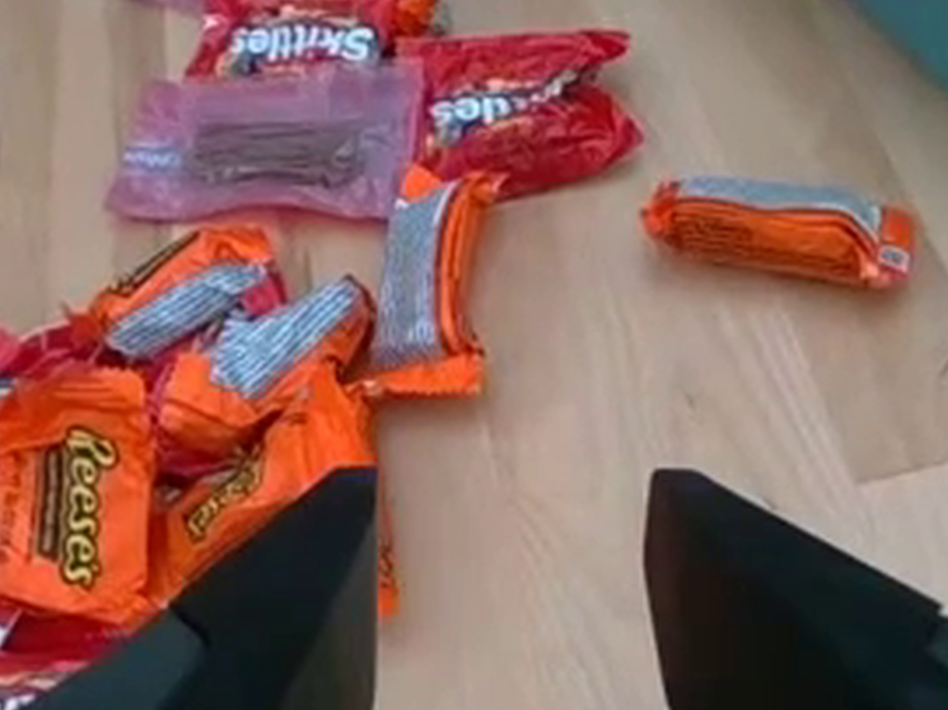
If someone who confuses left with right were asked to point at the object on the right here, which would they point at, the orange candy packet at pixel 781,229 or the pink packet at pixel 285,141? the pink packet
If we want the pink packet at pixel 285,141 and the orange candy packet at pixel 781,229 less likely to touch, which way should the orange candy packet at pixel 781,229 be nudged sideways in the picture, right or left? right
